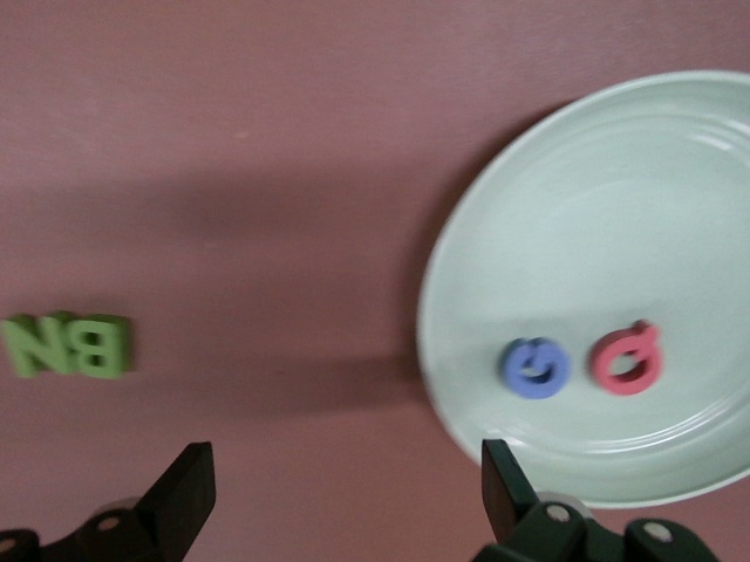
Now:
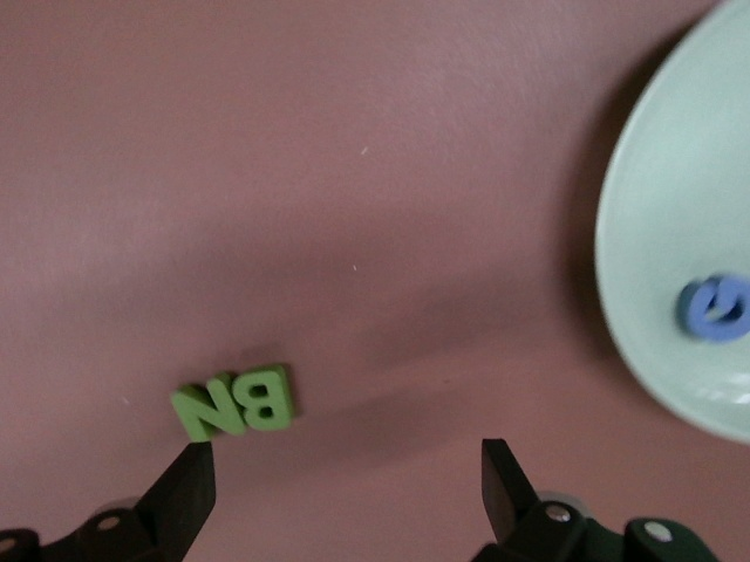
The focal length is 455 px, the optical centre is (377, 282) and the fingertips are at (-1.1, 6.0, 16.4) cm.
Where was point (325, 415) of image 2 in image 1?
[159, 374]
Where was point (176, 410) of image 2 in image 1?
[6, 339]
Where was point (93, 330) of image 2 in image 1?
out of view
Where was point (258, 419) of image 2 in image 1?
[89, 365]
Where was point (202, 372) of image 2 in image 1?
[43, 307]
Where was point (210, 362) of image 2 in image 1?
[52, 299]
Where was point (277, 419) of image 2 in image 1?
[108, 369]
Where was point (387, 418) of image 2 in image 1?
[219, 392]
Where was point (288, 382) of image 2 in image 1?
[127, 336]
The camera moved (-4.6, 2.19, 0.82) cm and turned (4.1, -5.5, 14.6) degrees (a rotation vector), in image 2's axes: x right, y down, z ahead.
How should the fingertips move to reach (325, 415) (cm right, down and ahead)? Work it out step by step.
Same point in image 1: (159, 374)
Lens distortion: small
With the camera's turn undone = (159, 374) rotated by (-4.1, 5.5, -14.6) degrees = (239, 450)
Disparity in x = 239 − 325 = -86 px
Pixels from centre = 239 − 377 = -138 px
Depth = (focal length × move right − pixels from centre × move ahead) ÷ disparity = (455 × (-4.6) − (-138) × 0.82) ÷ (-86) = (-2093 − (-113.16)) ÷ (-86) = -1979.84 ÷ (-86) = 23.0 cm
Right of the camera = (x − centre x) × depth ÷ focal length = (325 − 377) × 23.0 ÷ 455 = -2.6 cm
Down from the camera = (y − centre y) × depth ÷ focal length = (415 − 282) × 23.0 ÷ 455 = 6.7 cm
Offset = (right, down, depth) − fingertips = (-2.6, 6.7, 23.0) − (-1.1, 6.0, 16.4) = (-1.5, 0.7, 6.6) cm
Between the fingers? no
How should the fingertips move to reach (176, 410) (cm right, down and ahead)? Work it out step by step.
Same point in image 1: (6, 339)
Lens distortion: small
With the camera's turn undone = (6, 339) rotated by (-4.1, 5.5, -14.6) degrees = (96, 449)
Disparity in x = 96 − 176 = -80 px
Pixels from centre = 96 − 377 = -281 px
Depth = (focal length × move right − pixels from centre × move ahead) ÷ disparity = (455 × (-4.6) − (-281) × 0.82) ÷ (-80) = (-2093 − (-230.42)) ÷ (-80) = -1862.58 ÷ (-80) = 23.3 cm
Right of the camera ≈ -10.4 cm
Down from the camera ≈ 6.6 cm
Offset = (right, down, depth) − fingertips = (-10.4, 6.6, 23.3) − (-1.1, 6.0, 16.4) = (-9.3, 0.6, 6.9) cm
Between the fingers? no
